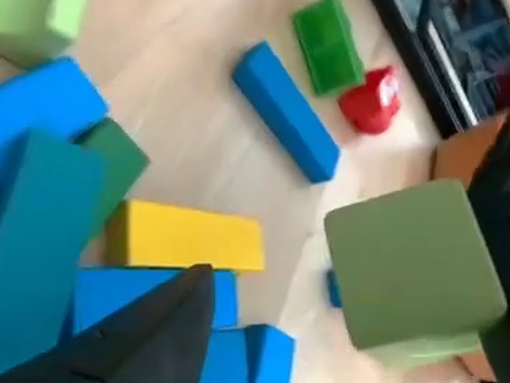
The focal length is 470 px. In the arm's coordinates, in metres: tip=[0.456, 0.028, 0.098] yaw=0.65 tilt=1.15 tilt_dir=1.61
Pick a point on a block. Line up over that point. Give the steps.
Block: pixel (418, 276)
Going straight down, the gripper lands at: (91, 334)
Error right in the picture ≈ -0.008 m, ignoring height (the point only appears right of the landing spot because of the viewpoint)
Error up in the picture ≈ -0.007 m, ignoring height (the point only appears above the landing spot because of the viewpoint)
Picture right, in the arm's axes = (cos(yaw), sin(yaw)) = (cos(0.65), sin(0.65)) = (0.796, 0.605)
Picture up, in the arm's axes = (-sin(yaw), cos(yaw)) = (-0.605, 0.796)
Move = error right × picture right + error up × picture up = -0.008 × (0.796, 0.605) + (-0.007) × (-0.605, 0.796) = (-0.002, -0.010) m
Target = tip + move = (0.456, 0.028) + (-0.002, -0.010) = (0.454, 0.018) m
Length of the move = √((-0.002)² + (-0.010)²) = 0.010 m
Lined up before the move (within 0.02 m)? 0.010 < 0.02, so yes
